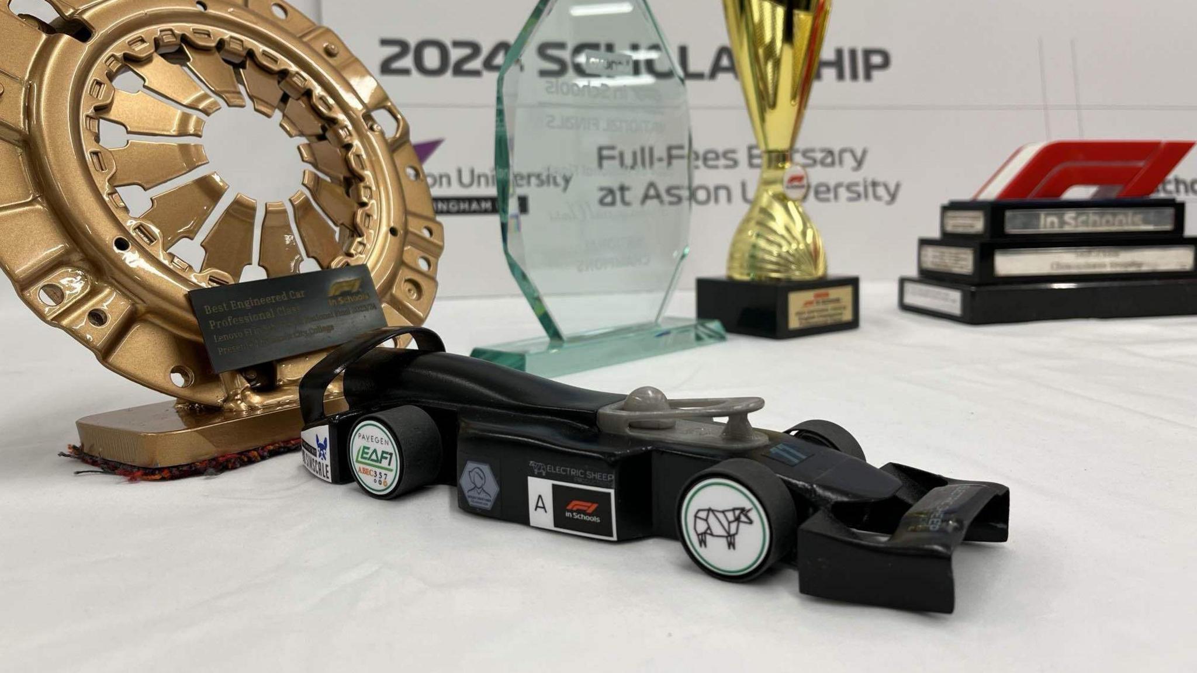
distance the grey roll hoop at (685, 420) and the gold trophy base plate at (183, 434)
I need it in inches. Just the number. 6.5
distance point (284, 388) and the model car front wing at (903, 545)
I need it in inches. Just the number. 9.1
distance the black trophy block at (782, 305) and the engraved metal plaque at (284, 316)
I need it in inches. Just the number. 13.3
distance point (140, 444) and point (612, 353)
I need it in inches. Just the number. 10.5
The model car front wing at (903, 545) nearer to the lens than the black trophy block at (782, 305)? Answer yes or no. Yes
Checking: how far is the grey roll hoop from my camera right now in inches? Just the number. 13.8
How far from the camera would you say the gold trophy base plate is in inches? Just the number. 15.8
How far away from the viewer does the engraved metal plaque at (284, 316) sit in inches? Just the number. 17.1
